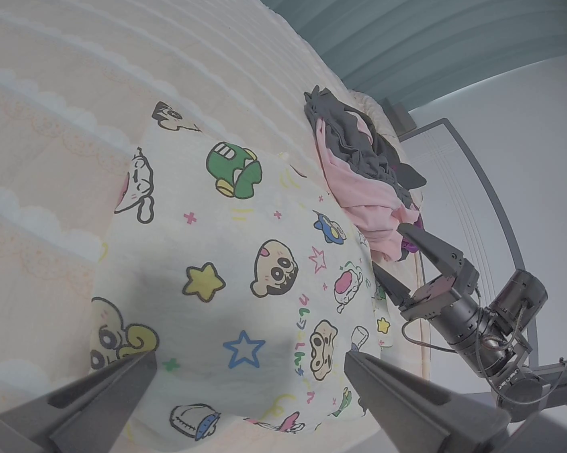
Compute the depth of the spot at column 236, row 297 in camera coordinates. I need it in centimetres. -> 10.8 cm from the camera.
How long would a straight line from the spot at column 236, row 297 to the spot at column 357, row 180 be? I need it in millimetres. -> It comes to 275 mm.
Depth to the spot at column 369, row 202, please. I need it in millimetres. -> Close to 316 mm.
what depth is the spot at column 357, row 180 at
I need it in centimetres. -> It's roughly 31.8 cm from the lens.
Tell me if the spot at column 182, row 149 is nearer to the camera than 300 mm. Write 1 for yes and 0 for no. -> 1
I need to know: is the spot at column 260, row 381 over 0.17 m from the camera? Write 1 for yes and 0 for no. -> 0
